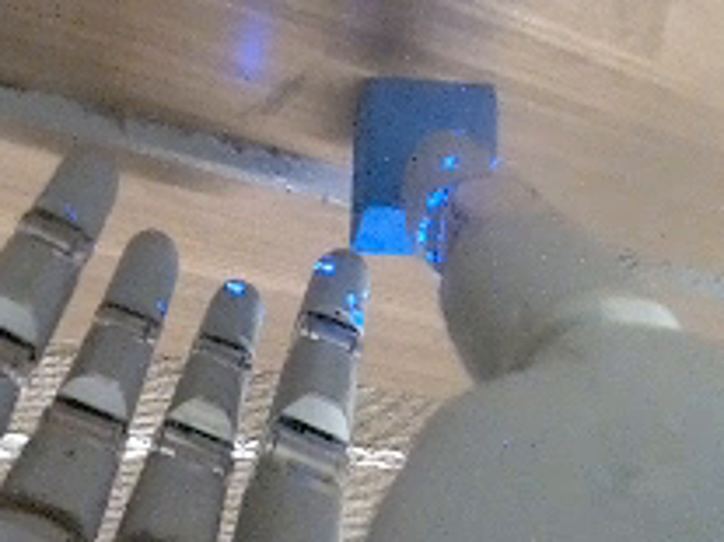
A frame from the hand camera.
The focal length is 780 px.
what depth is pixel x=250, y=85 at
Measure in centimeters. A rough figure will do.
16 cm

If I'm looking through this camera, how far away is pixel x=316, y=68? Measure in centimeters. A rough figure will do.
15 cm

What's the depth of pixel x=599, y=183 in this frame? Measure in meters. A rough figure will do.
0.20 m

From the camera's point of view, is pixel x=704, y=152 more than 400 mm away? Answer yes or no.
No

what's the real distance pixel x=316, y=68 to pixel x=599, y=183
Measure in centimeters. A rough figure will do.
8 cm

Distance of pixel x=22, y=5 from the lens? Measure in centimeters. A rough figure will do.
13 cm

